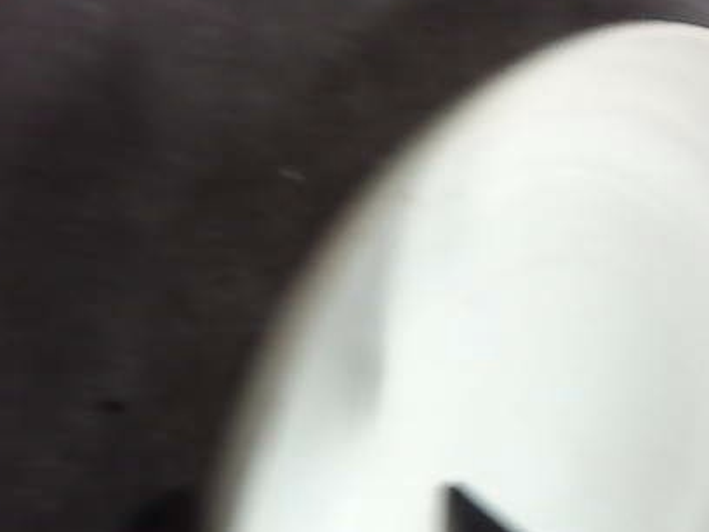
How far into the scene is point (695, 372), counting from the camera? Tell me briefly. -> 21.2 cm, roughly.
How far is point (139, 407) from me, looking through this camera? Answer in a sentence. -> Point (139, 407) sits about 12.1 cm away.
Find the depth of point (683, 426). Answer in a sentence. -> Point (683, 426) sits about 21.1 cm away.
